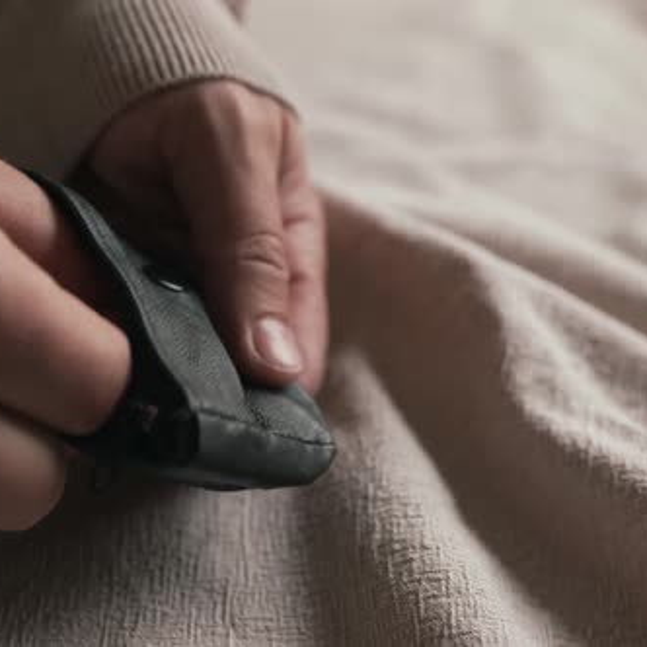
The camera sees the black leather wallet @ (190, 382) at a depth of 36.6 cm.
